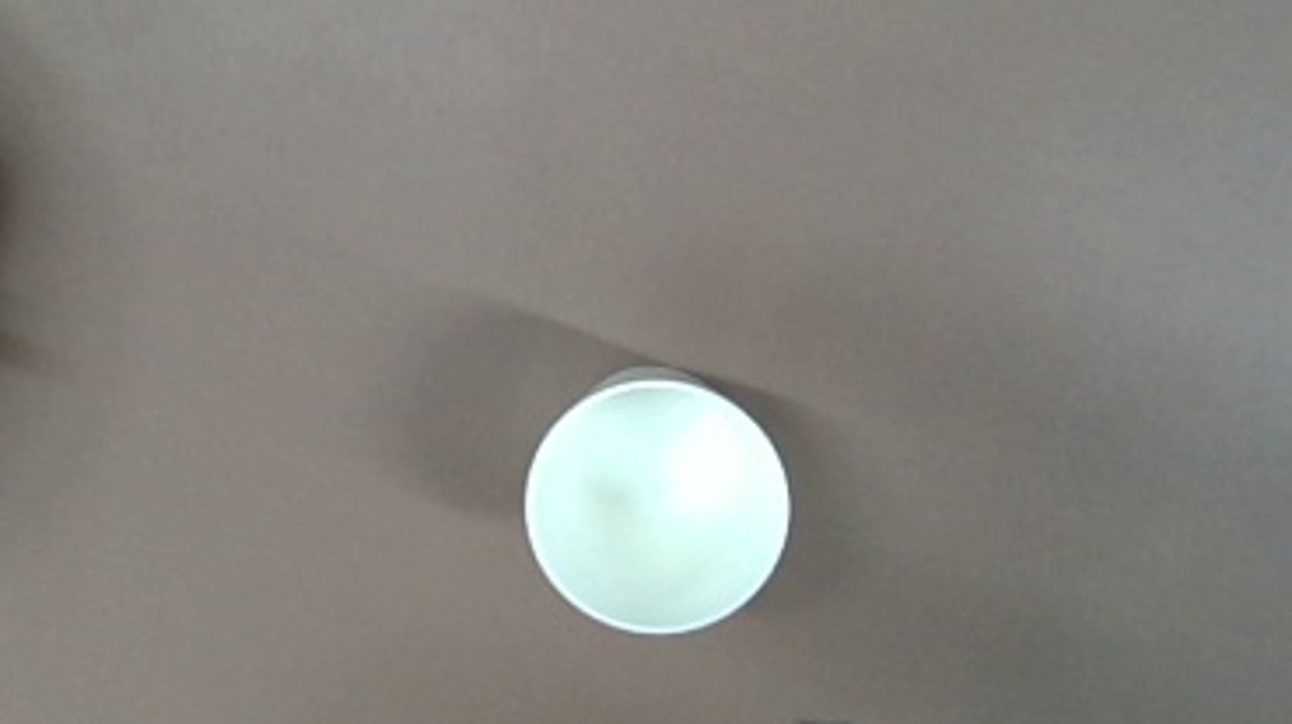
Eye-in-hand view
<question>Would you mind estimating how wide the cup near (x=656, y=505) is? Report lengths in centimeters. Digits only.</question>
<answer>7.7</answer>
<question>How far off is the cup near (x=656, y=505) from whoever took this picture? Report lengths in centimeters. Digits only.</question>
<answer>42.2</answer>
